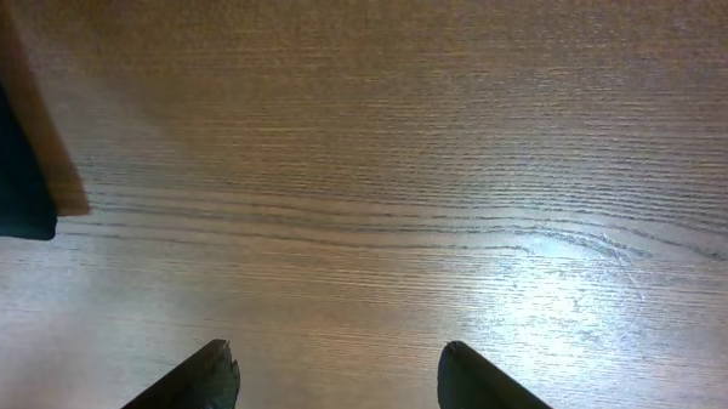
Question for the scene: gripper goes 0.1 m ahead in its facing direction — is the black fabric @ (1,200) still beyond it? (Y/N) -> Y.
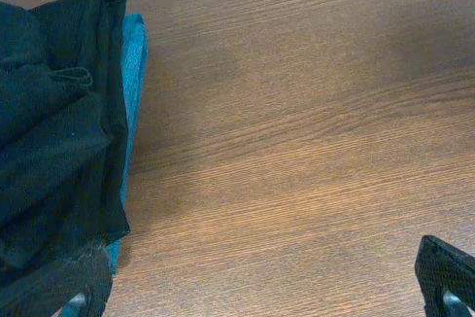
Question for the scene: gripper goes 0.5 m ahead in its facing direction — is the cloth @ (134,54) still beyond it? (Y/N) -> N.
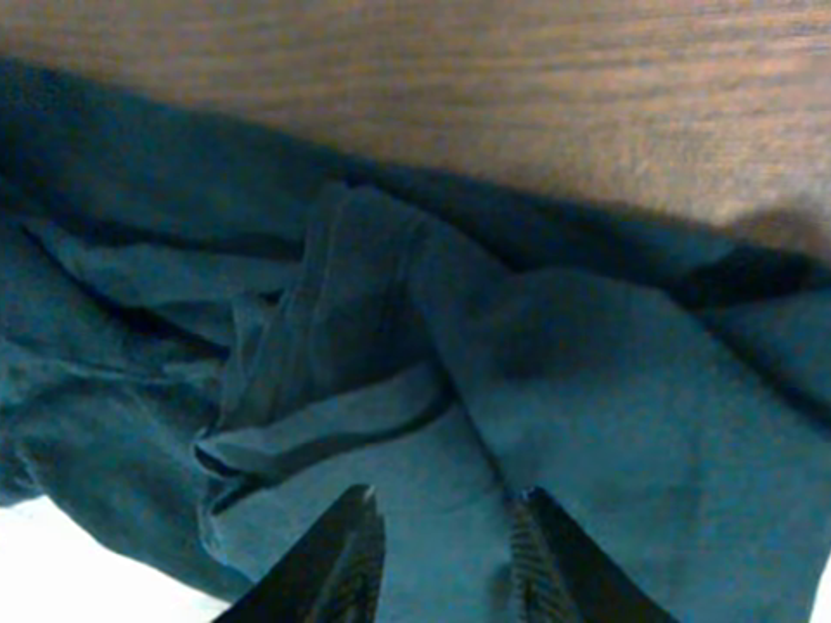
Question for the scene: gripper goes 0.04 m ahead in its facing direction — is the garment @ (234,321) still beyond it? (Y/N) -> Y.
